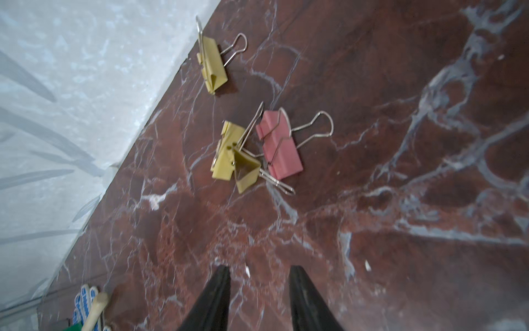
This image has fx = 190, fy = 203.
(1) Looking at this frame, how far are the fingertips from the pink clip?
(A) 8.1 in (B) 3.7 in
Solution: (B)
